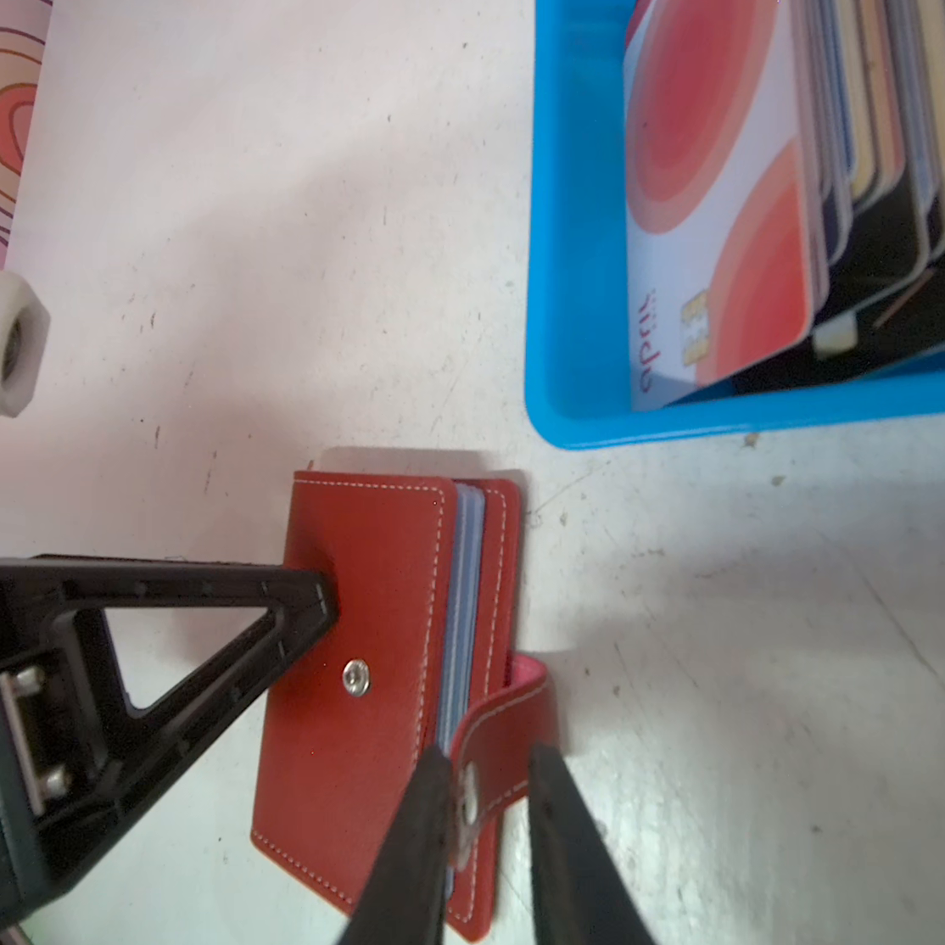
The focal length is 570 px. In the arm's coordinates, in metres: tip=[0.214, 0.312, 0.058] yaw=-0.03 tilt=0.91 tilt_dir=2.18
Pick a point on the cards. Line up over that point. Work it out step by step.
Cards: pixel (715, 165)
Going straight down, the gripper lands at: (597, 722)
Gap right in the picture ≈ 0.044 m
Gap up in the picture ≈ 0.094 m
Picture right, in the arm's axes = (cos(yaw), sin(yaw)) = (cos(-0.03), sin(-0.03)) = (1.000, -0.030)
Picture up, in the arm's axes = (-sin(yaw), cos(yaw)) = (0.030, 1.000)
Move = gap right * picture right + gap up * picture up = 0.044 * (1.000, -0.030) + 0.094 * (0.030, 1.000) = (0.047, 0.093) m
New position = tip + move = (0.214, 0.312) + (0.047, 0.093) = (0.261, 0.405) m
Length of the move = sqrt(0.047^2 + 0.093^2) = 0.104 m
Lined up to begin with (within 0.02 m)? 0.104 >= 0.02, so no
